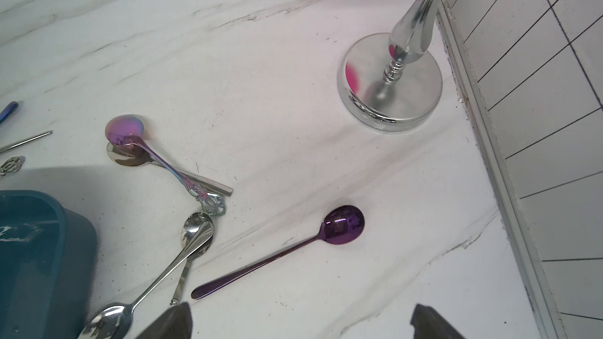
How far is the fingertip position from the iridescent spoon at [124, 129]? I need it in centimetres.
Answer:
approx. 34.7 cm
Right or left: which way to slide the gripper toward the dark purple spoon at [342, 226]?
Answer:
right
How far in front of the tool tip does the dark purple spoon at [342, 226] sit along the tool axis, ignoring sideways offset? I need it in centimetres.
Answer:
approx. 17.3 cm
